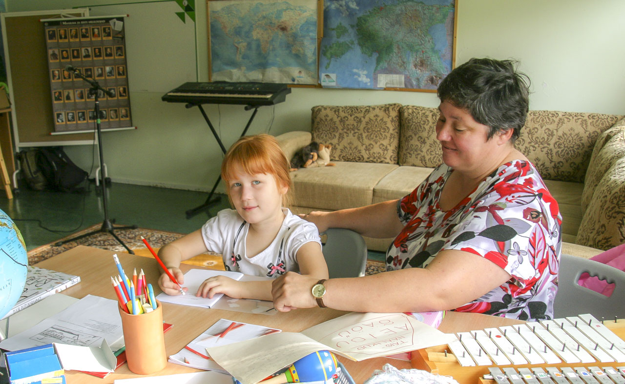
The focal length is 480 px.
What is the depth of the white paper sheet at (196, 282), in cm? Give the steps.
Opposite edges: (156, 298), (243, 275)
True size parallel to the image plane ≈ 22.8 cm
Size in pixels = √((243 − 156)² + (298 − 275)²) = 90 px
Depth = focal length × true size / size in pixels = 480 × 22.8 / 90 = 121.6 cm
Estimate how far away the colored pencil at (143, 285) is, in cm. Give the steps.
Opposite edges: (142, 269), (145, 299)
True size parallel to the image plane ≈ 5.5 cm
Size in pixels = √((145 − 142)² + (299 − 269)²) = 30 px
Depth = focal length × true size / size in pixels = 480 × 5.5 / 30 = 88.0 cm
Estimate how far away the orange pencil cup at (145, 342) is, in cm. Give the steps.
Opposite edges: (157, 301), (136, 373)
True size parallel to the image plane ≈ 13.4 cm
Size in pixels = √((157 − 136)² + (373 − 301)²) = 75 px
Depth = focal length × true size / size in pixels = 480 × 13.4 / 75 = 85.8 cm
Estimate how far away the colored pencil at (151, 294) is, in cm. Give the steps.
Opposite edges: (148, 283), (155, 309)
True size parallel to the image plane ≈ 4.6 cm
Size in pixels = √((155 − 148)² + (309 − 283)²) = 27 px
Depth = focal length × true size / size in pixels = 480 × 4.6 / 27 = 81.8 cm
